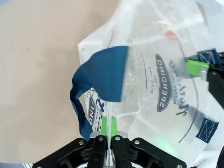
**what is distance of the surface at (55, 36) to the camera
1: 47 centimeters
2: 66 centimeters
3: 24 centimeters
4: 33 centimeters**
4

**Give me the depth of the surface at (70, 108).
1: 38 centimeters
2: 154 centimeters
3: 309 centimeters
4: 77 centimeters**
1

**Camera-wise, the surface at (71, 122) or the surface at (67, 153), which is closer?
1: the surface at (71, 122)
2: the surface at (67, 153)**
2

